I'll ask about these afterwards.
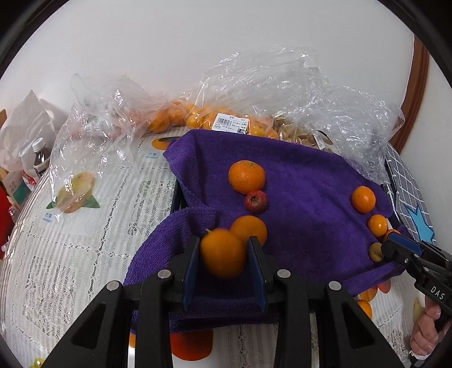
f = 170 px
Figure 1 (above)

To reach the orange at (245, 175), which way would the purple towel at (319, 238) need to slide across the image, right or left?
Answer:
left
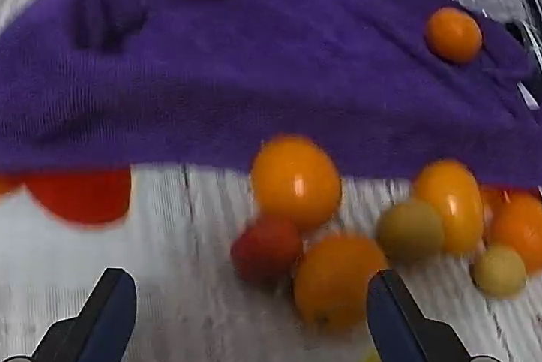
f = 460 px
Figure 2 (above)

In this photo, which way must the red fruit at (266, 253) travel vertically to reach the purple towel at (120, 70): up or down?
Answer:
up
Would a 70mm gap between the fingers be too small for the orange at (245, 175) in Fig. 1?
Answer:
no
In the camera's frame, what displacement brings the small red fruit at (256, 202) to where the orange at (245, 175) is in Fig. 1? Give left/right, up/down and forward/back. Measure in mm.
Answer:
10 to the left, 28 up, 9 forward
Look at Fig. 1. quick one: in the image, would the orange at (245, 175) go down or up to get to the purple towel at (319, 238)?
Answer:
down
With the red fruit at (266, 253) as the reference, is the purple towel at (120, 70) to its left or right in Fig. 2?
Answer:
left
